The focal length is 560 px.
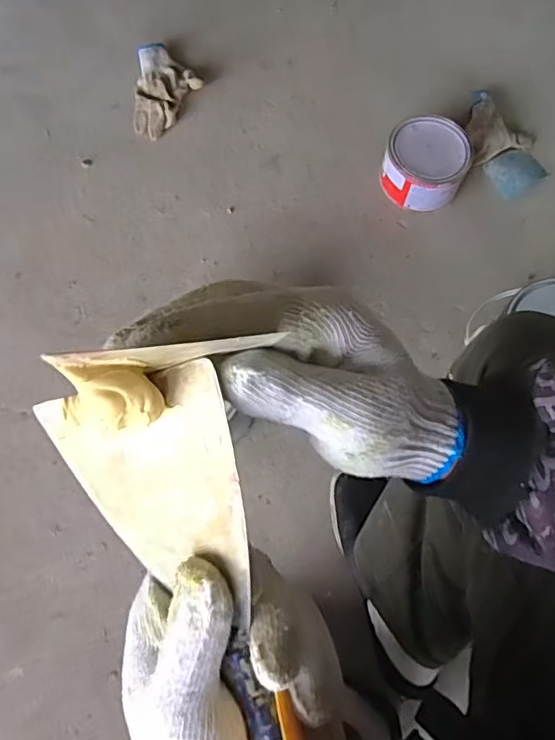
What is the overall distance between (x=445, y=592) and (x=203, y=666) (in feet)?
1.165

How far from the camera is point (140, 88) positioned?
0.950m

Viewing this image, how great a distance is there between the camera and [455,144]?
2.740 feet

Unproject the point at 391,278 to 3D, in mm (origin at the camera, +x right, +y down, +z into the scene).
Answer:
(178, -147, 845)

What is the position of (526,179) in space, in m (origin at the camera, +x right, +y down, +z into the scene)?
(0.429, -0.330, 0.897)

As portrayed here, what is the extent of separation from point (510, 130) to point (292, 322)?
2.953 ft

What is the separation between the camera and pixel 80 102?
953 mm

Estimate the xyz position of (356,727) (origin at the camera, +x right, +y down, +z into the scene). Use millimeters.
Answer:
(82, 350, 600)

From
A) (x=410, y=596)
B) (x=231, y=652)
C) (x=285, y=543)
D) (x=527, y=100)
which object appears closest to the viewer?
(x=231, y=652)

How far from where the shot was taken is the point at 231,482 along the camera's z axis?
0.221 metres

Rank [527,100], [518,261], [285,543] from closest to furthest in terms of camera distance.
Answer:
[285,543]
[518,261]
[527,100]

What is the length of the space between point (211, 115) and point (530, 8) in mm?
702

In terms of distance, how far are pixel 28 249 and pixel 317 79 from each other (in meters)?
0.593

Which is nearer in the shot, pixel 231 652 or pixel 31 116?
pixel 231 652

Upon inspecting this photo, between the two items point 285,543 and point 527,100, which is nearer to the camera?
point 285,543

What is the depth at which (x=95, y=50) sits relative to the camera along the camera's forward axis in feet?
3.171

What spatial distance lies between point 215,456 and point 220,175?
2.560ft

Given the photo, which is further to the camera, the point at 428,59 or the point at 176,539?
the point at 428,59

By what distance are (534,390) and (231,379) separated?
170 mm

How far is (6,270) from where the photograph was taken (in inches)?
35.09

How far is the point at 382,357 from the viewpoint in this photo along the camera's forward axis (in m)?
0.238

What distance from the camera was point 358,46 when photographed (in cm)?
102.3

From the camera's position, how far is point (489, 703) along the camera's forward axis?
42.0 centimetres
